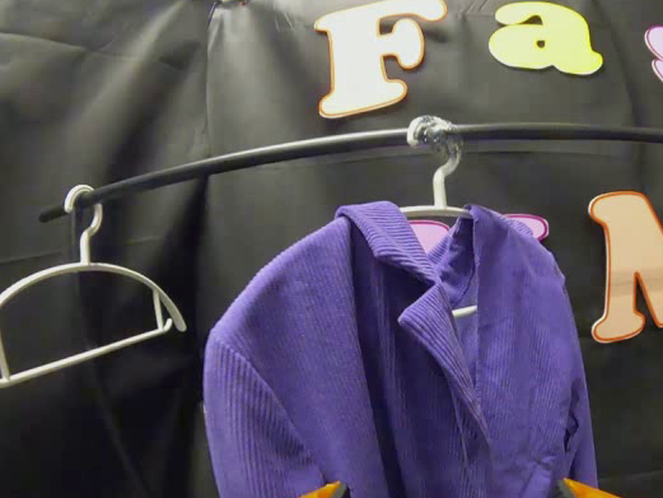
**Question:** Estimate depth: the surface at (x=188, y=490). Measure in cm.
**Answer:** 59.5

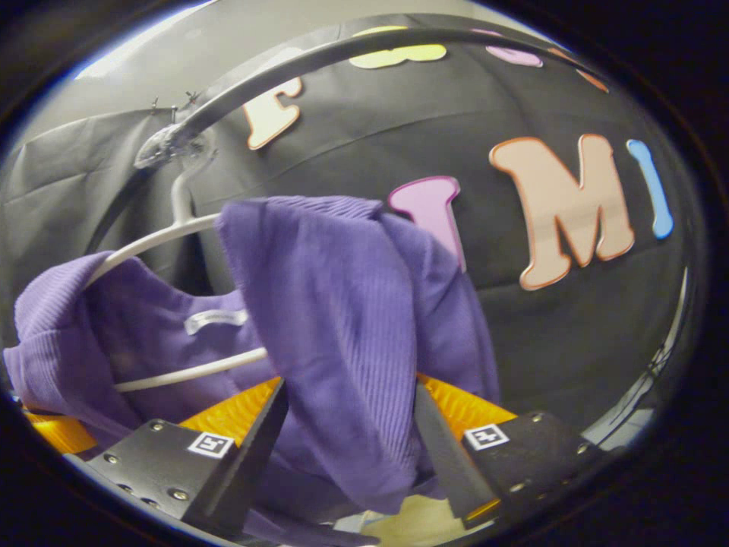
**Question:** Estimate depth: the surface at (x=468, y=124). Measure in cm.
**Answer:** 33.7

